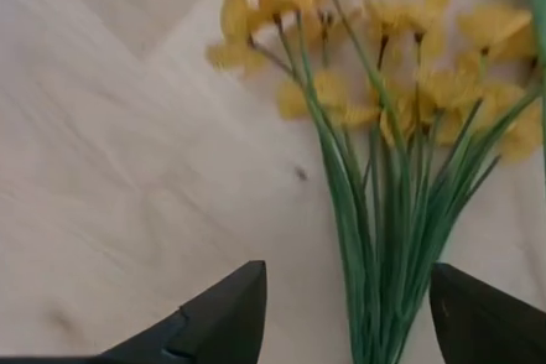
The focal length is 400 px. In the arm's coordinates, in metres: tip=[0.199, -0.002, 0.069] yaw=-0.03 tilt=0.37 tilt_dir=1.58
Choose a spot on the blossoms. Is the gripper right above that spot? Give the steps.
Blossoms: pixel (438, 89)
Where the gripper would land: (339, 249)
Offset right in the picture ~ 0.039 m
Offset up in the picture ~ 0.067 m
Picture right, in the arm's axes = (cos(yaw), sin(yaw)) = (cos(-0.03), sin(-0.03)) = (1.000, -0.030)
Picture up, in the arm's axes = (-sin(yaw), cos(yaw)) = (0.030, 1.000)
Move = offset right * picture right + offset up * picture up = 0.039 * (1.000, -0.030) + 0.067 * (0.030, 1.000) = (0.041, 0.066) m
New position = tip + move = (0.199, -0.002) + (0.041, 0.066) = (0.240, 0.064) m
Length of the move = sqrt(0.041**2 + 0.066**2) = 0.078 m
Lined up (within 0.02 m)? 0.078 >= 0.02, so no
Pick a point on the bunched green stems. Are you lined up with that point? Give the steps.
Bunched green stems: pixel (393, 280)
Where the gripper would land: (339, 249)
Offset right in the picture ~ 0.023 m
Offset up in the picture ~ -0.013 m
Picture right, in the arm's axes = (cos(yaw), sin(yaw)) = (cos(-0.03), sin(-0.03)) = (1.000, -0.030)
Picture up, in the arm's axes = (-sin(yaw), cos(yaw)) = (0.030, 1.000)
Move = offset right * picture right + offset up * picture up = 0.023 * (1.000, -0.030) + (-0.013) * (0.030, 1.000) = (0.023, -0.014) m
New position = tip + move = (0.199, -0.002) + (0.023, -0.014) = (0.222, -0.016) m
Length of the move = sqrt(0.023**2 + (-0.014)**2) = 0.027 m
Lined up (within 0.02 m)? 0.027 >= 0.02, so no
